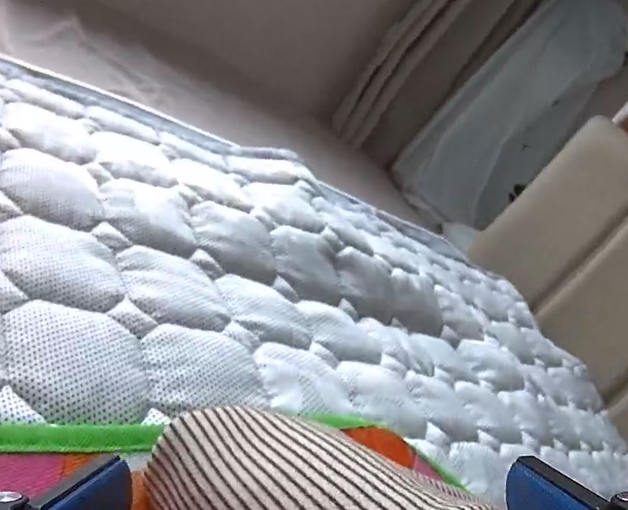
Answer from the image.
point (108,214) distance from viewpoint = 353 millimetres
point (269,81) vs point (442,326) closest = point (442,326)
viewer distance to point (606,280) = 787 millimetres
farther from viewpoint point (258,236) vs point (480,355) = point (480,355)
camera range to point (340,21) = 1462 millimetres
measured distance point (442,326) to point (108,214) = 340 millimetres
